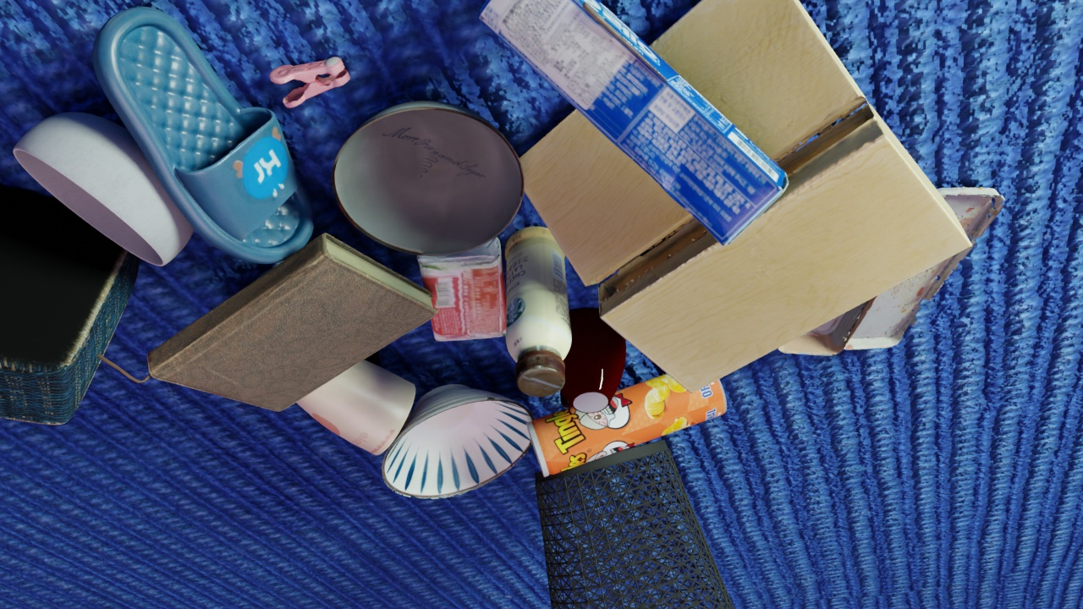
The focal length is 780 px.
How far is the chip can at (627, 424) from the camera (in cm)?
85.0
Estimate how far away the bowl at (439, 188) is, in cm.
62.5
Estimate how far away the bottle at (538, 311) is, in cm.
67.7
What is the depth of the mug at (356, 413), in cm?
82.4
